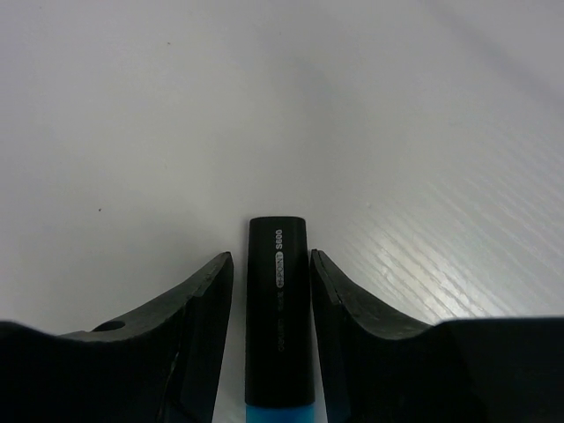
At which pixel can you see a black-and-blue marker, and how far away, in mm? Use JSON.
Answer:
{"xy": [278, 308], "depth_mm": 127}

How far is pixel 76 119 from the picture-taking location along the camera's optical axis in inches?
6.16

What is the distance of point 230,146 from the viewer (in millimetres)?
155

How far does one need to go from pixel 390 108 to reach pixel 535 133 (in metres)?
0.067

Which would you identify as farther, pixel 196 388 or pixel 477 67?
pixel 477 67

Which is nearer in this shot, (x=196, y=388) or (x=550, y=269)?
(x=196, y=388)

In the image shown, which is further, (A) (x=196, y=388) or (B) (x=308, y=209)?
(B) (x=308, y=209)

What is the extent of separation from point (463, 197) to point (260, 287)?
0.098 metres

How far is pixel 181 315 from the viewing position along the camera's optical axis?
0.081 meters

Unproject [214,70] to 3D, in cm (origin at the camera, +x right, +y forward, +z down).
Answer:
(-3.2, 16.1, -6.6)

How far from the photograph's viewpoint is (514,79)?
0.162 m

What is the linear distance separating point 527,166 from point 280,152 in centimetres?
11.2

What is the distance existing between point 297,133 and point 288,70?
0.031 meters

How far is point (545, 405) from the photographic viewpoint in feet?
0.095

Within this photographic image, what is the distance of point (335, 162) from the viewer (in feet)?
0.509

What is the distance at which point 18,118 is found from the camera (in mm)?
156

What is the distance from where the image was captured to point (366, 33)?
0.541 feet

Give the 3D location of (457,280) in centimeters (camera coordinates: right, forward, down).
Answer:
(7.4, 14.8, 2.8)
